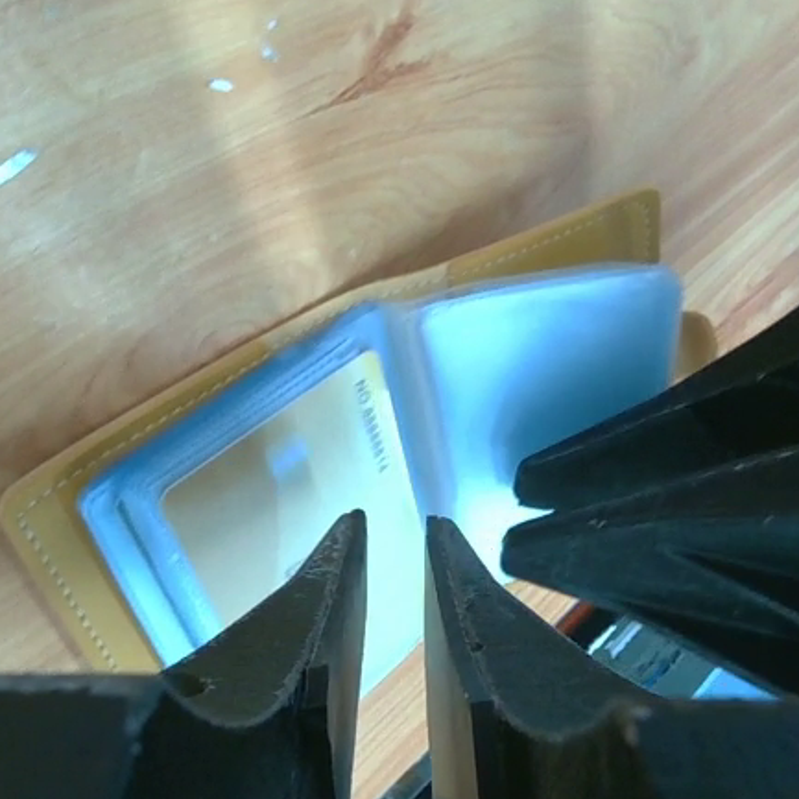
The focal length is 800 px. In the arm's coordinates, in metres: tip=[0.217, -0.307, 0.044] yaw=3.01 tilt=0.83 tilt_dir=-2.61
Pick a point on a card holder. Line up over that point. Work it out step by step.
Card holder: at (135, 510)
Going straight down, the gripper lands at: (319, 487)
Offset right in the image ≈ -0.039 m
Offset up in the image ≈ 0.008 m, ignoring height (the point only appears below the landing spot because of the viewpoint)
Image right, in the arm's axes = (cos(yaw), sin(yaw)) = (cos(3.01), sin(3.01)) = (-0.991, 0.131)
Image up, in the arm's axes = (-sin(yaw), cos(yaw)) = (-0.131, -0.991)
Move = offset right × image right + offset up × image up = -0.039 × (-0.991, 0.131) + 0.008 × (-0.131, -0.991) = (0.038, -0.013) m
Goal = tip + move = (0.217, -0.307) + (0.038, -0.013) = (0.255, -0.320) m
Distance to move = √(0.038² + (-0.013)²) = 0.040 m
Lined up before moving (within 0.02 m)? 0.040 ≥ 0.02, so no
